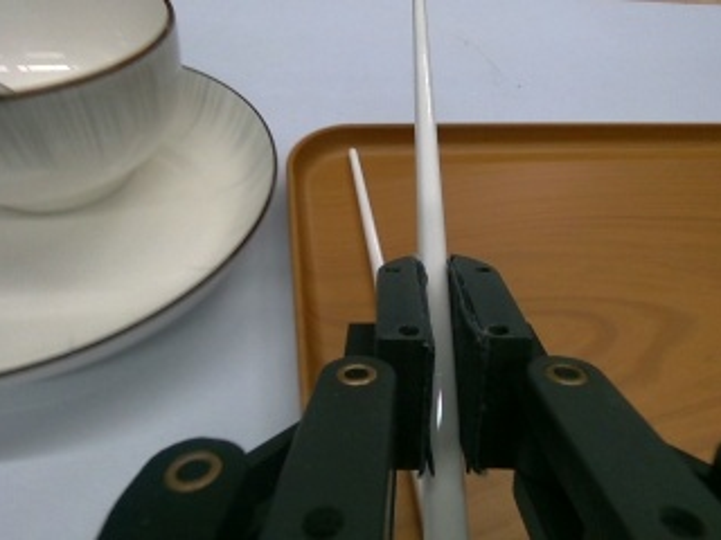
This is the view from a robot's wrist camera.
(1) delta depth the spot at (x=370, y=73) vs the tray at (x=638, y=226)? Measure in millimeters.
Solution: 79 millimetres
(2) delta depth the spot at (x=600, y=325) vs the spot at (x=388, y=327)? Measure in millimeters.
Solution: 108 millimetres
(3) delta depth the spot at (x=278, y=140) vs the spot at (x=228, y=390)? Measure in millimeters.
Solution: 90 millimetres
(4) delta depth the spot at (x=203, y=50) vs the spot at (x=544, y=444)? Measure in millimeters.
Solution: 246 millimetres
